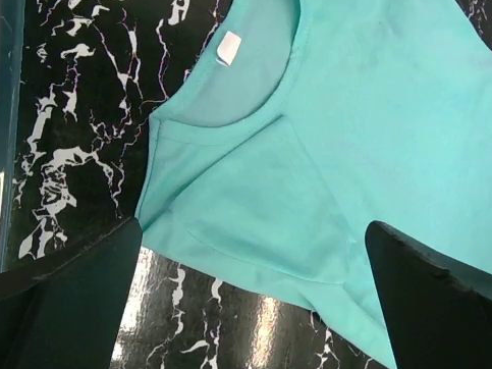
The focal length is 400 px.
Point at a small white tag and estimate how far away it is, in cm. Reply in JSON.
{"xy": [228, 48], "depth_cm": 33.8}
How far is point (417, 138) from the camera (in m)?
0.45
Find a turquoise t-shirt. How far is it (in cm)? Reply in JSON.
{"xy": [360, 106], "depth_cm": 40.8}
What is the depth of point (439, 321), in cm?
9.0
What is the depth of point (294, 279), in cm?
36.6
